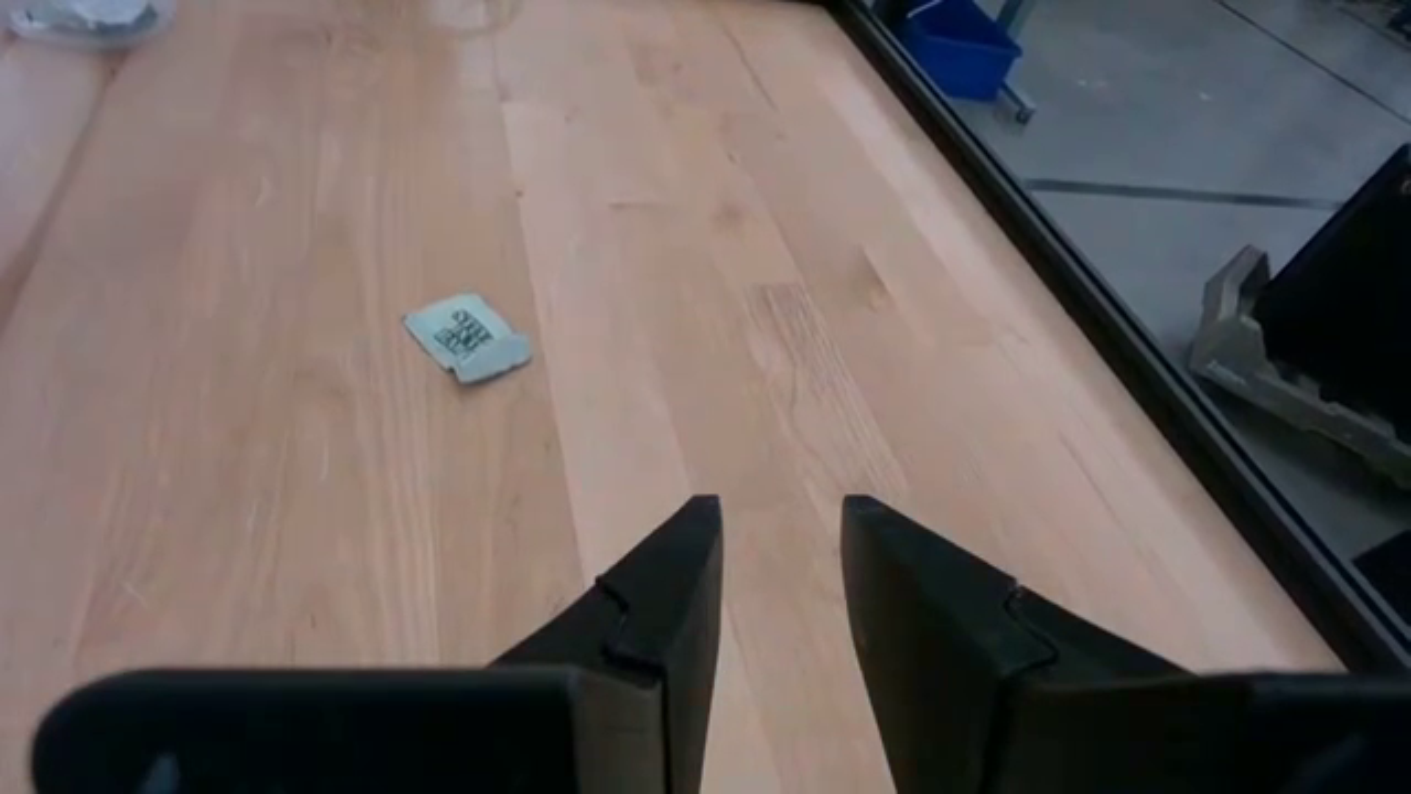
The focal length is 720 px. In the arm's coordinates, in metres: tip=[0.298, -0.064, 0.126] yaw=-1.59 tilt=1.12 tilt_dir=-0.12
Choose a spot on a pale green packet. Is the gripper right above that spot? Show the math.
Pale green packet: at (468, 338)
Where the gripper would land: (651, 776)
Error right in the picture ≈ -0.086 m
Error up in the picture ≈ 0.157 m
Picture right, in the arm's axes = (cos(yaw), sin(yaw)) = (cos(-1.59), sin(-1.59)) = (-0.019, -1.000)
Picture up, in the arm's axes = (-sin(yaw), cos(yaw)) = (1.000, -0.019)
Move = error right × picture right + error up × picture up = -0.086 × (-0.019, -1.000) + 0.157 × (1.000, -0.019) = (0.159, 0.083) m
New position = tip + move = (0.298, -0.064) + (0.159, 0.083) = (0.457, 0.019) m
Length of the move = √(0.159² + 0.083²) = 0.179 m
Lined up (within 0.02 m)? 0.179 ≥ 0.02, so no
